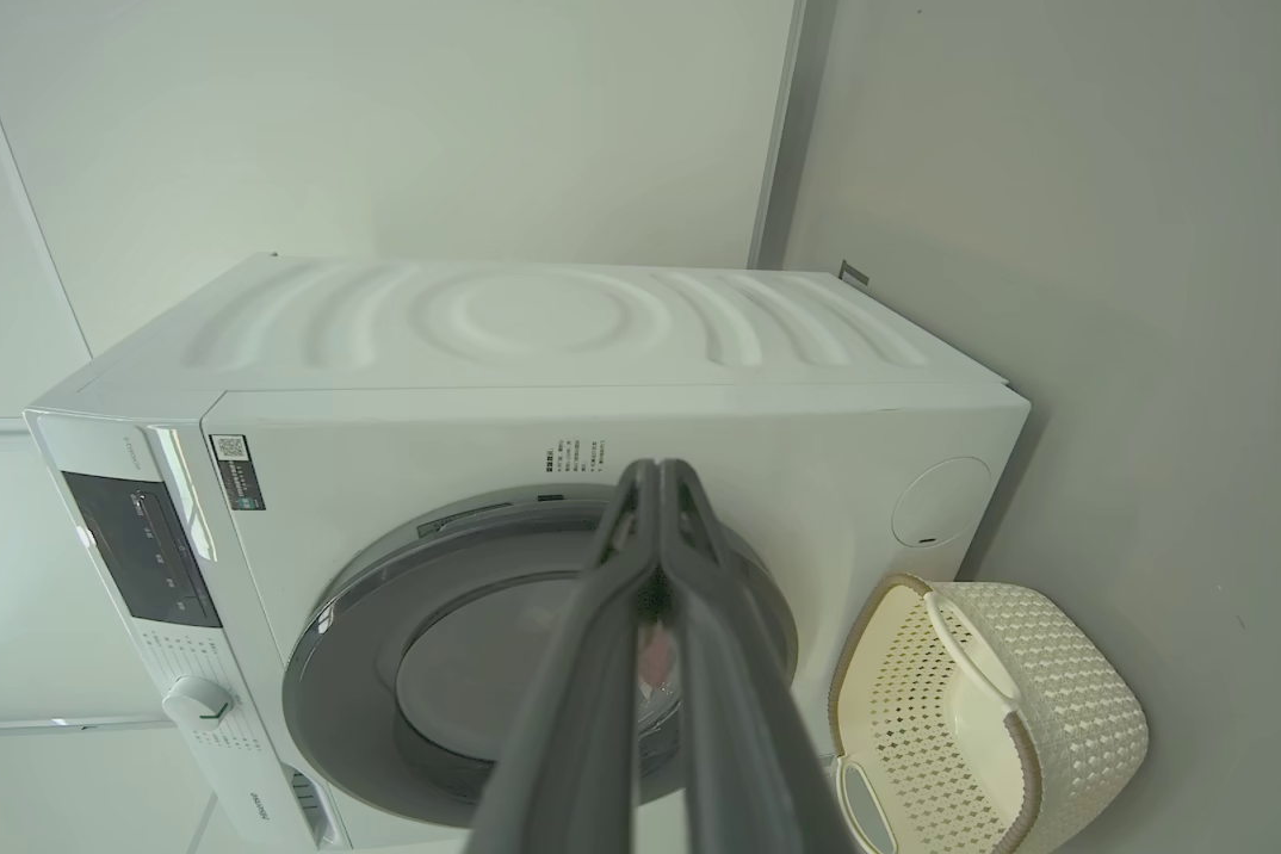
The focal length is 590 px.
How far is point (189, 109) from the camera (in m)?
0.735
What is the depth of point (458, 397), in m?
0.431
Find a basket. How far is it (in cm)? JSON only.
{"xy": [1081, 700], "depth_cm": 43.3}
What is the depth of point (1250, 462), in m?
0.365
